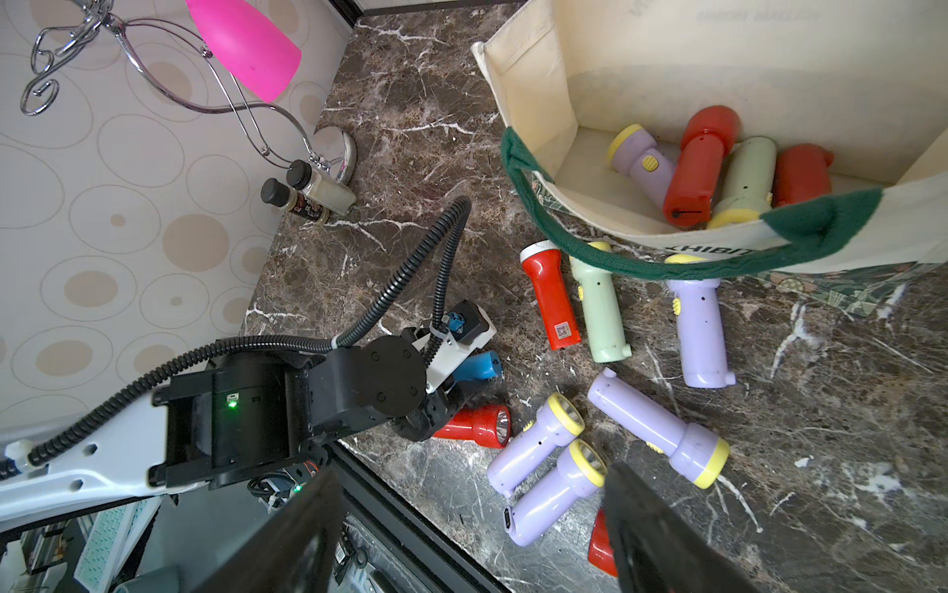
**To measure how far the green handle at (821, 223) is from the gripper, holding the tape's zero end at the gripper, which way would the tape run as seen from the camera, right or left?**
Right.

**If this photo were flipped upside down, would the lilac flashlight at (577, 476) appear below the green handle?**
No.

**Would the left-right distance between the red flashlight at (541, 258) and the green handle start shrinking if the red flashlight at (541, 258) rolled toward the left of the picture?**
No.

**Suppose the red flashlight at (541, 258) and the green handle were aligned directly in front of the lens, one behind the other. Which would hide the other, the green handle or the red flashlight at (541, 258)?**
The green handle.

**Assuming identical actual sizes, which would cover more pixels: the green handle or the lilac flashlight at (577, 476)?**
The green handle.

